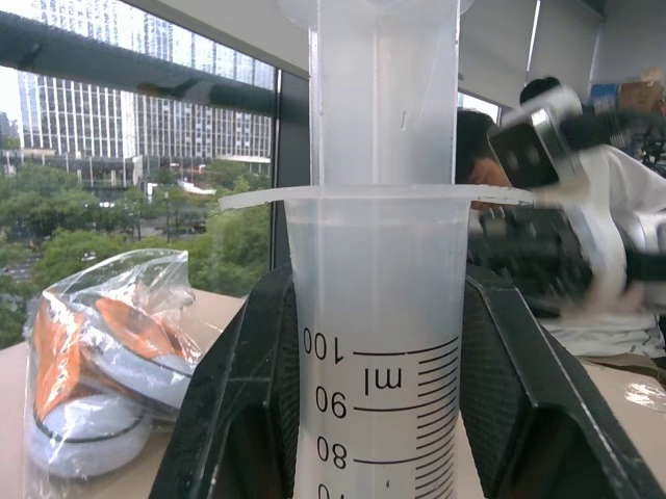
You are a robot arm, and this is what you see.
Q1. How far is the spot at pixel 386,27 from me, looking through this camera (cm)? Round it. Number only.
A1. 7

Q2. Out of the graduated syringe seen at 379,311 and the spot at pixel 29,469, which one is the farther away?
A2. spot at pixel 29,469

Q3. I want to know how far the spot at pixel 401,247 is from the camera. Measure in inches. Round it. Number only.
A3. 3

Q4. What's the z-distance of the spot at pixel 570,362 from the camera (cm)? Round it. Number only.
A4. 6

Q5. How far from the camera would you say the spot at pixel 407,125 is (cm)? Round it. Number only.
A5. 7

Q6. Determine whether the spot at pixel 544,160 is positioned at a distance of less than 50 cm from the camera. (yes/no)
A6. yes

